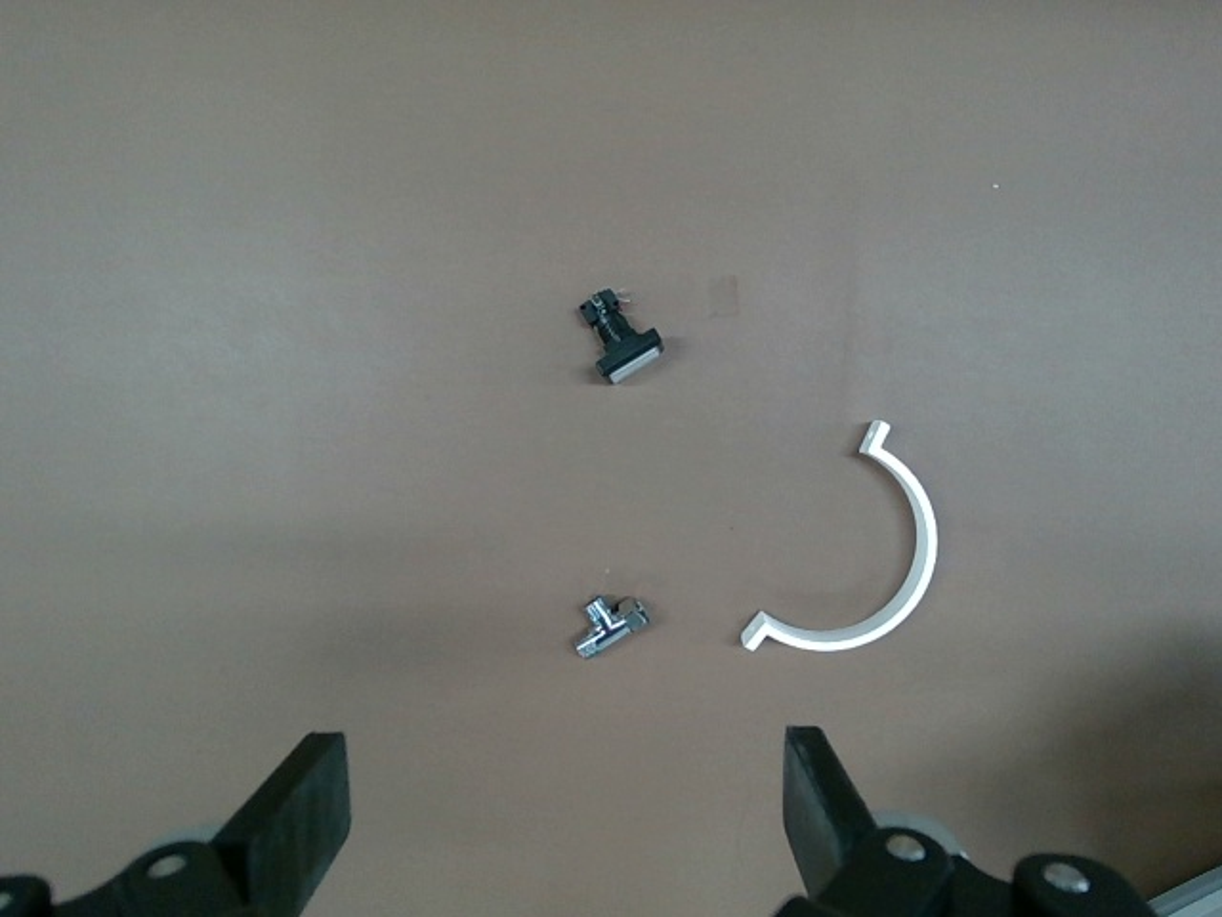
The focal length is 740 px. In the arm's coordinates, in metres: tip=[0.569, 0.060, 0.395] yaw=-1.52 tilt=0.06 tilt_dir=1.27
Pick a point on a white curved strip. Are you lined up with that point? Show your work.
White curved strip: pixel (825, 640)
Spot straight below the gripper: (632, 512)
Error right in the image ≈ 0.142 m
Error up in the image ≈ -0.097 m
Image right, in the arm's axes = (cos(yaw), sin(yaw)) = (cos(-1.52), sin(-1.52)) = (0.051, -0.999)
Image up, in the arm's axes = (-sin(yaw), cos(yaw)) = (0.999, 0.051)
Move = error right × image right + error up × image up = 0.142 × (0.051, -0.999) + (-0.097) × (0.999, 0.051) = (-0.090, -0.147) m
Goal = tip + move = (0.569, 0.060) + (-0.090, -0.147) = (0.479, -0.087) m
Length of the move = √((-0.090)² + (-0.147)²) = 0.172 m
Lined up (within 0.02 m)? 0.172 ≥ 0.02, so no
